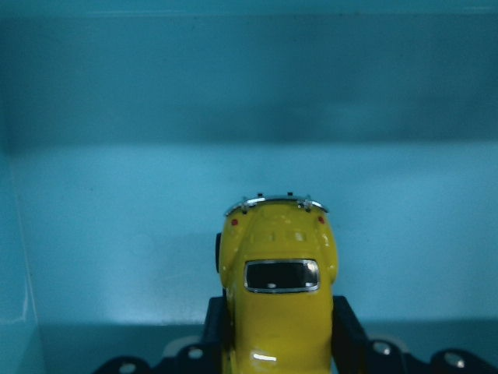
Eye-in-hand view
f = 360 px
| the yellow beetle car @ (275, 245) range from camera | 12.8 centimetres |
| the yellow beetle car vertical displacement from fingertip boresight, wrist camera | up: 4.1 centimetres |
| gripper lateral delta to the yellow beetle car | left: 0.3 centimetres |
